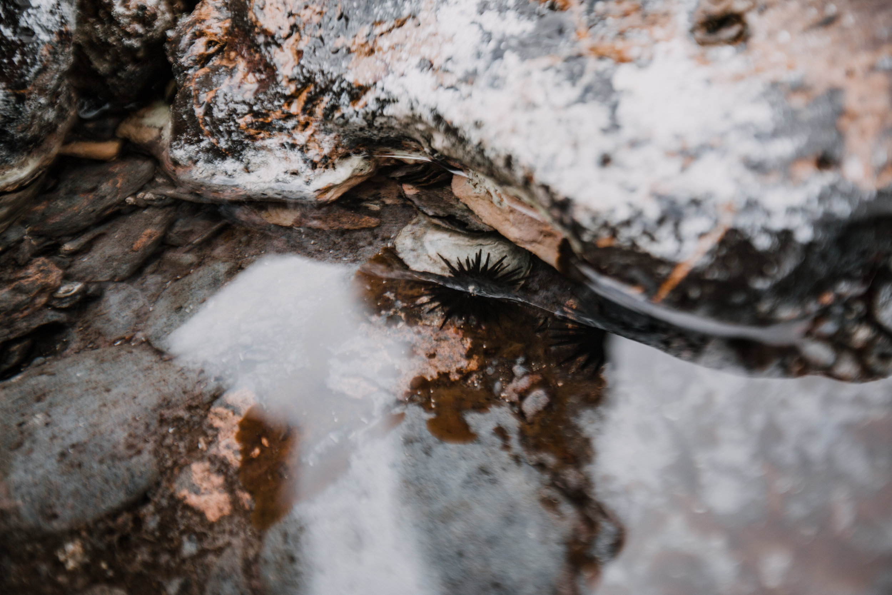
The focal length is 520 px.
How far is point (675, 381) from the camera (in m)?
0.311
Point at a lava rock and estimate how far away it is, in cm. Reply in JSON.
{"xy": [87, 195], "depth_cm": 38.4}
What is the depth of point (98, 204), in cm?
38.7
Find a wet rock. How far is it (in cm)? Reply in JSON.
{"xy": [453, 247], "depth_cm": 37.5}
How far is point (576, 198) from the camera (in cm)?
26.1
